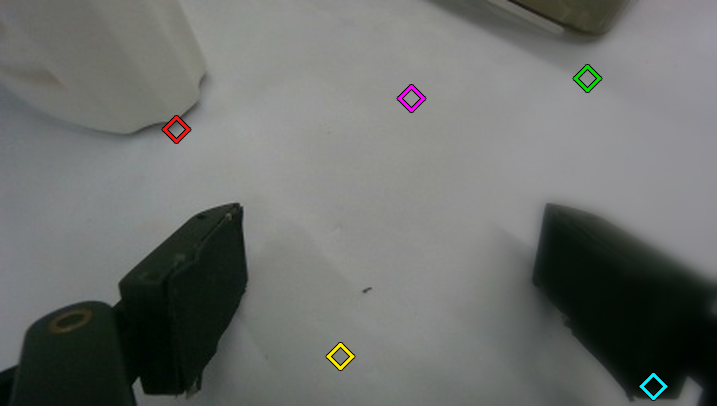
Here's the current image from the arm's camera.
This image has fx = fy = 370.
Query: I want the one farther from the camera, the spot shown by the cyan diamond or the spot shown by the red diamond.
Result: spot shown by the red diamond
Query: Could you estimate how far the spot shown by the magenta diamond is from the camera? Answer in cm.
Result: 13.4
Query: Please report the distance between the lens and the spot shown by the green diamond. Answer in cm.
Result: 13.8
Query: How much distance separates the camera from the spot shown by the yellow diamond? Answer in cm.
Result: 9.2
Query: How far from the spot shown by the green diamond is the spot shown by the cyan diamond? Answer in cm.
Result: 11.6
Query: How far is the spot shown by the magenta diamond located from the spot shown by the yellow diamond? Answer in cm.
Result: 9.0
